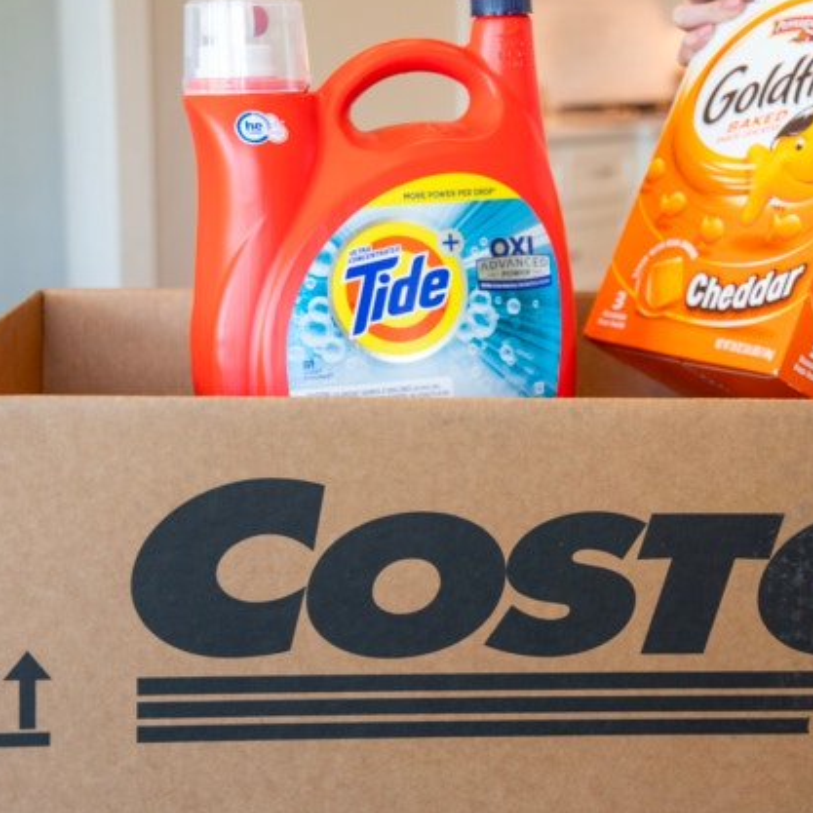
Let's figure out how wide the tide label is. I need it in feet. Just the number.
0.5

